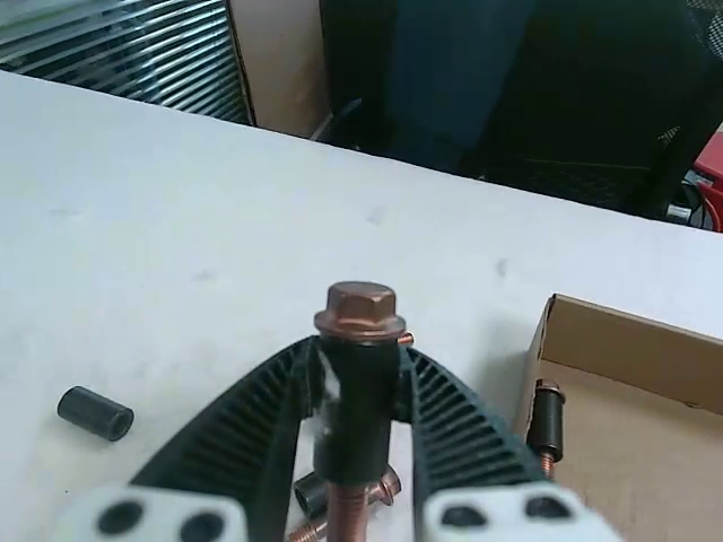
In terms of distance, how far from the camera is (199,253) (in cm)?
37.3

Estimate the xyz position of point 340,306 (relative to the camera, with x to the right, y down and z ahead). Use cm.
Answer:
(-0.8, 0.8, 12.2)

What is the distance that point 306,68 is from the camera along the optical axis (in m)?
1.32

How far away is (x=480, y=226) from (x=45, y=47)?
0.72m

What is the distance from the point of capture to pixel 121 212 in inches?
15.96

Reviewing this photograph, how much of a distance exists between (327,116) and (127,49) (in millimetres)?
706

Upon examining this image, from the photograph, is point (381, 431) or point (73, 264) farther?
point (73, 264)

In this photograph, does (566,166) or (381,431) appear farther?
(566,166)

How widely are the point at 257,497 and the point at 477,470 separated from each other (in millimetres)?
37

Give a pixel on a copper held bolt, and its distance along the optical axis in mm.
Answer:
(362,308), 120 mm

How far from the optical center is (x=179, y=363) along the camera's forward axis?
299 mm

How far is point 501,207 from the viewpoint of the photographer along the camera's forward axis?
0.44 metres

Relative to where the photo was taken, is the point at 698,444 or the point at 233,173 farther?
the point at 233,173

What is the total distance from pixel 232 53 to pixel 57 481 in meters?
0.99

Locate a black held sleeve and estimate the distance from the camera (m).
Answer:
[356, 394], 0.120 m

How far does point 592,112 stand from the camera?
0.56 metres

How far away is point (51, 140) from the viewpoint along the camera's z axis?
48.6cm

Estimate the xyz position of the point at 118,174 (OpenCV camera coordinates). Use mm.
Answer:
(-222, -85, 448)

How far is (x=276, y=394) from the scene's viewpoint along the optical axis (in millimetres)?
108
